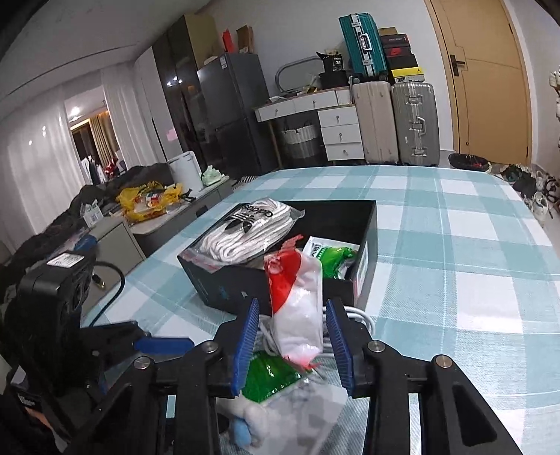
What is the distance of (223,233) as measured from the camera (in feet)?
0.70

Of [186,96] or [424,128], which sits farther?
[186,96]

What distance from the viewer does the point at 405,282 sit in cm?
20.6

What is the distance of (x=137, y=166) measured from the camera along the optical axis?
2116 millimetres

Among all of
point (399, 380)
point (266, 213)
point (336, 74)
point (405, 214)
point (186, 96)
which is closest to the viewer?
point (399, 380)

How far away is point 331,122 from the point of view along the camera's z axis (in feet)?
5.94

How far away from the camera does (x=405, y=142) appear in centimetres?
154.3

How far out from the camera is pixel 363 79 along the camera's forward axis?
1.49m

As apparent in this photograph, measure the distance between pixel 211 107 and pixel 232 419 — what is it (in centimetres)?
274.5

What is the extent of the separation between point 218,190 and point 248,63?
1.81m

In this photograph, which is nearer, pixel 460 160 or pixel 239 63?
pixel 460 160

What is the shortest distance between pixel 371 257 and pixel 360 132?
1.83 metres

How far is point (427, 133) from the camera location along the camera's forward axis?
1394 mm

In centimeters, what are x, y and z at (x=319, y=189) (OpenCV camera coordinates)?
(8.3, -8.2, 48.5)

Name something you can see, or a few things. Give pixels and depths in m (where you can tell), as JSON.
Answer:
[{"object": "black box", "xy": [364, 265]}, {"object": "desk", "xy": [469, 250], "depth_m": 0.211}]

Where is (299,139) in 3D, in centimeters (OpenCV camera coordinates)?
(17.2, -81.8, 202.2)

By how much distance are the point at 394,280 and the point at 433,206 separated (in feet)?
0.62

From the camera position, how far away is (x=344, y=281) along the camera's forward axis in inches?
5.35
